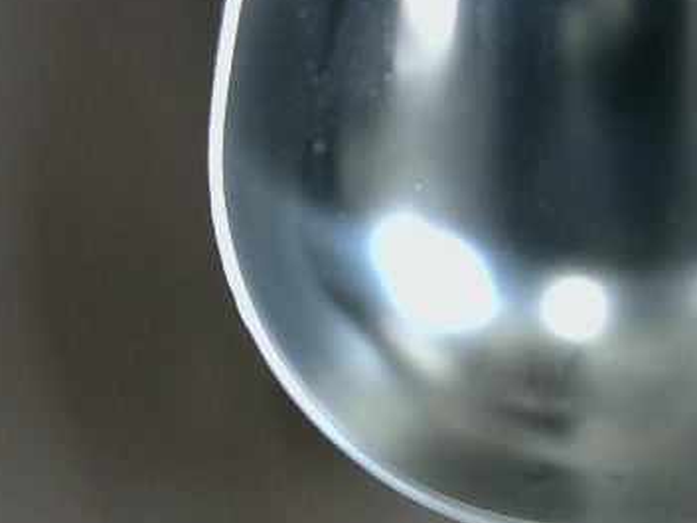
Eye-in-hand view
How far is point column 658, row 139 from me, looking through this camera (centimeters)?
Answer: Roughly 12.1 cm.
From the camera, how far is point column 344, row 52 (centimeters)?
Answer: Roughly 12.4 cm.
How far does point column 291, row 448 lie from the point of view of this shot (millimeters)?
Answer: Roughly 163 mm.
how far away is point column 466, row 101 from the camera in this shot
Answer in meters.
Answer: Roughly 0.124 m.
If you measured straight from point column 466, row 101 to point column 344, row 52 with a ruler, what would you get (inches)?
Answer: Roughly 0.7 in.
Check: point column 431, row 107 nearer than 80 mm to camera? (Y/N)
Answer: N.
